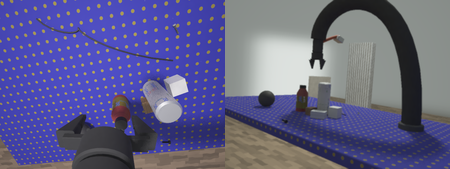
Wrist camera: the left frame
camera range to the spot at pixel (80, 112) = 39cm
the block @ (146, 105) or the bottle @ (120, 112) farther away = The block
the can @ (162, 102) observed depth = 22cm
